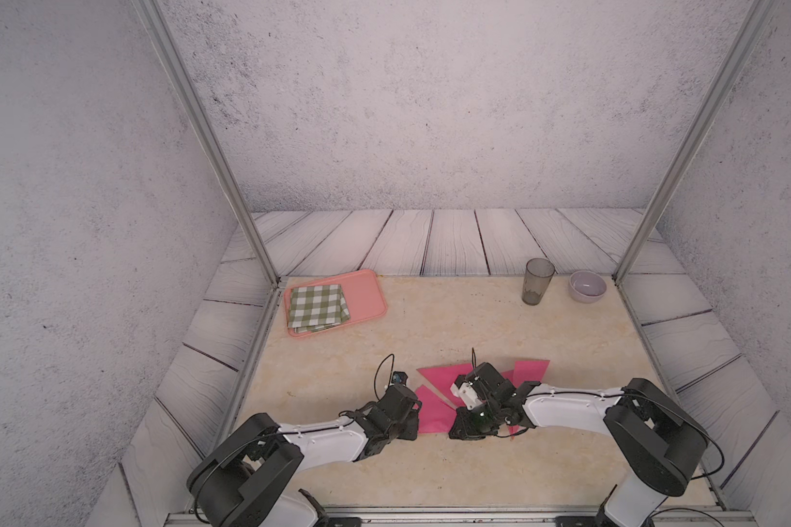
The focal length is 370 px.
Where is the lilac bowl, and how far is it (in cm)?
(585, 286), 116.5 cm
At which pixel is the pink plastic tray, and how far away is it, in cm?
(364, 290), 120.6 cm
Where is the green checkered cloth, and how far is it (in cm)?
(311, 309), 113.9 cm
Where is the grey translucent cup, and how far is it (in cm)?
(538, 275), 107.0 cm
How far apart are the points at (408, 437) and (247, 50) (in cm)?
90.9
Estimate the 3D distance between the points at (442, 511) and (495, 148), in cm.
88.3
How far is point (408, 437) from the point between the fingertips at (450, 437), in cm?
11.3
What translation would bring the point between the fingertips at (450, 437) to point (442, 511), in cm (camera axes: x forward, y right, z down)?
-6.6, -2.1, 13.9
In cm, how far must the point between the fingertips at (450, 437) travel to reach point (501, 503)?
17.4
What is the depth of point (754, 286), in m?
0.759
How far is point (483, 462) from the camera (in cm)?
85.1
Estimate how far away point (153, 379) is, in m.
0.723
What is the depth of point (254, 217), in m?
1.094
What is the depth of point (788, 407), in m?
0.692
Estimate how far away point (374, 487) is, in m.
0.816
